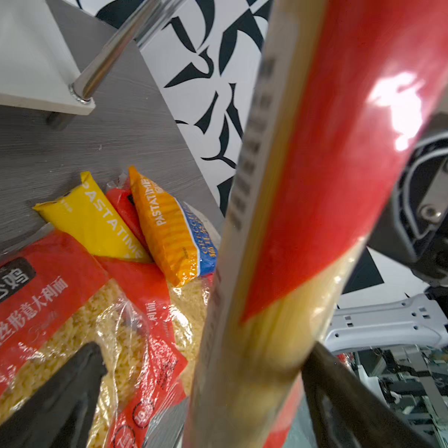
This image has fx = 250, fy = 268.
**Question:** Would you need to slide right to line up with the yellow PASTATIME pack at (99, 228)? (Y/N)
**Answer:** N.

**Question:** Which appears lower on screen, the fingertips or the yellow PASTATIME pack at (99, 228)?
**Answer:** In the 2D image, the fingertips appear lower than the yellow PASTATIME pack at (99, 228).

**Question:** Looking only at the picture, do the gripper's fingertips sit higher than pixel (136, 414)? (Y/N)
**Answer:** Y.

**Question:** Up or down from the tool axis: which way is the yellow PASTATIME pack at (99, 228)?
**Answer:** In the end effector's frame, pointing straight at the yellow PASTATIME pack at (99, 228) requires the gripper to move down.

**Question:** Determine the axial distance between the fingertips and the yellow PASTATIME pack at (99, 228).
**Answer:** The yellow PASTATIME pack at (99, 228) is 223 mm ahead.

